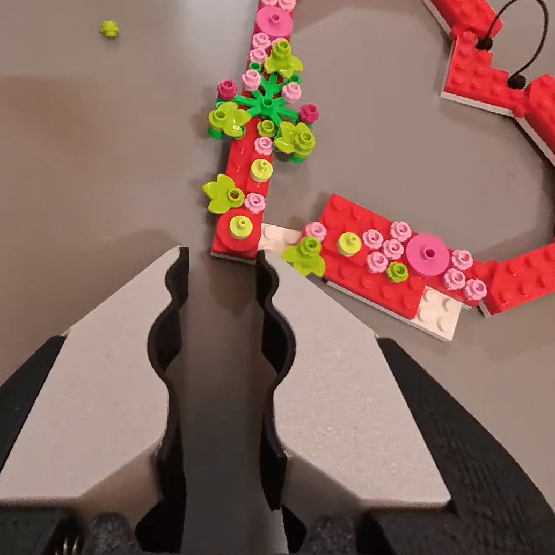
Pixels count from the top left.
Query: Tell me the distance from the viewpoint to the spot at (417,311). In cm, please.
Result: 16.2
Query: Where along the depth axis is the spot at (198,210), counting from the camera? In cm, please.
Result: 16.4
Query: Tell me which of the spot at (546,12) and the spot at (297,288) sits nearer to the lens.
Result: spot at (297,288)
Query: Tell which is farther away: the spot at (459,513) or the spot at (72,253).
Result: spot at (72,253)
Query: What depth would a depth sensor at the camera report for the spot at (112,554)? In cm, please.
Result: 5.3
